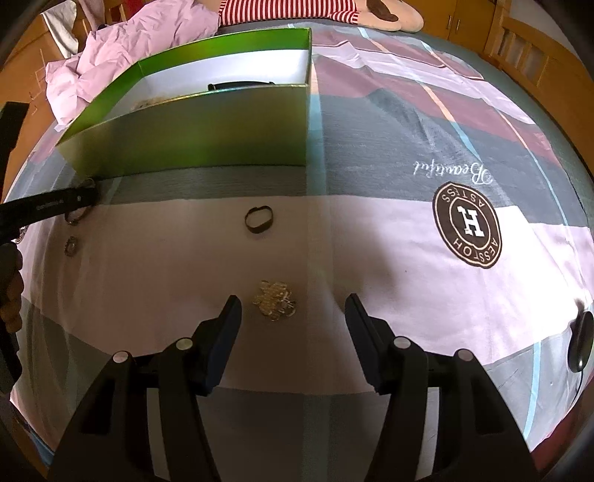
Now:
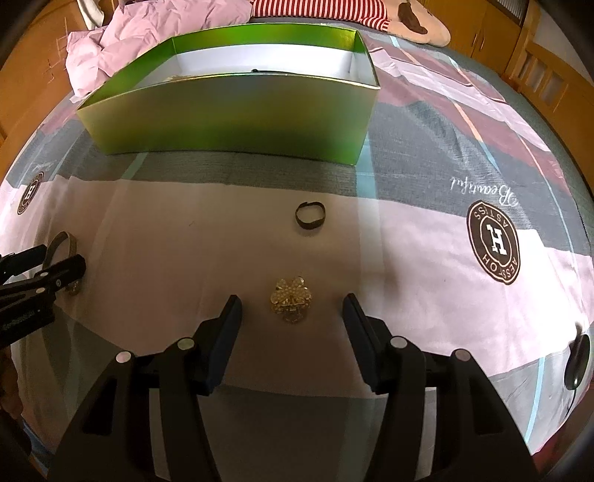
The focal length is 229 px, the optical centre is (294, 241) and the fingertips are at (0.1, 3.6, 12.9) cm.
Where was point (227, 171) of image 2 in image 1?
[190, 187]
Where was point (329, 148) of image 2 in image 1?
[276, 152]
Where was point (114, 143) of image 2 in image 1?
[92, 171]
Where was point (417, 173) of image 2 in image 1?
[375, 163]
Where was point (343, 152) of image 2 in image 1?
[290, 153]
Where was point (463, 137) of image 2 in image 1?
[427, 119]
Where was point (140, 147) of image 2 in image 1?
[116, 172]
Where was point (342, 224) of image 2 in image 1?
[291, 225]
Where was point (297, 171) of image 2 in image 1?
[250, 178]
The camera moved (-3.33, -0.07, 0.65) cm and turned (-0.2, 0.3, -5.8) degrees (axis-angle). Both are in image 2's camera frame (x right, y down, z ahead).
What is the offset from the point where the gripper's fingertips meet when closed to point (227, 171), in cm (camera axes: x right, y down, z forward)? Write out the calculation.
In image 1: (190, 187)
Lens distortion: too large to triangulate
Estimated depth ≈ 16.7 cm
Right of the camera ≈ -5.2 cm
Down from the camera ≈ -5.4 cm
From the fingertips = (right, down, depth) − fingertips = (-5.2, -5.4, 16.7) − (0.1, 3.6, 12.9) = (-5.3, -9.0, 3.8) cm
Between the fingers? no
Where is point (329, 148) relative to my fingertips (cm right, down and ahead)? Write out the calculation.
In image 1: (276, 152)
Lens distortion: small
With the camera's turn undone = (276, 152) rotated by (0.2, -0.3, 5.8) degrees = (284, 150)
Parallax in x = 284 − 329 = -45 px
Pixels from centre = 284 − 294 = -10 px
Depth = (focal length × move right − pixels from centre × move ahead) ÷ parallax = (229 × (-3.33) − (-10) × 0.65) ÷ (-45) = (-762.57 − (-6.5)) ÷ (-45) = -756.07 ÷ (-45) = 16.8 cm
Right of the camera ≈ 2.8 cm
Down from the camera ≈ -7.3 cm
From the fingertips = (right, down, depth) − fingertips = (2.8, -7.3, 16.8) − (0.1, 3.6, 12.9) = (2.7, -10.9, 3.9) cm
Between the fingers? no
